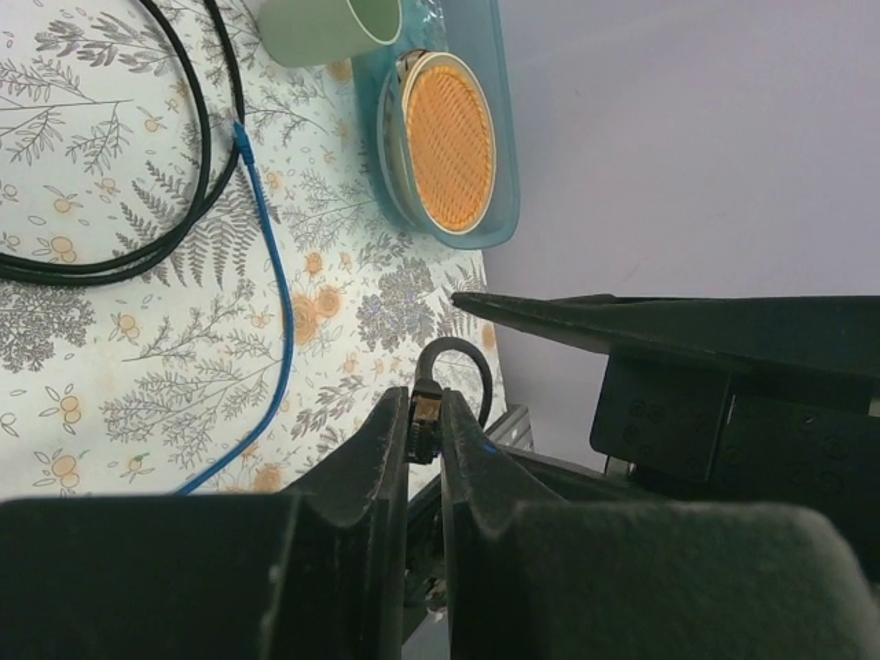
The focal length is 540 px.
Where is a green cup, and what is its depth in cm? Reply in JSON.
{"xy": [307, 33], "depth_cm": 43.1}
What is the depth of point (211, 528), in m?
0.032
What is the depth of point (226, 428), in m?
0.413
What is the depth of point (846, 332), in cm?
13.7
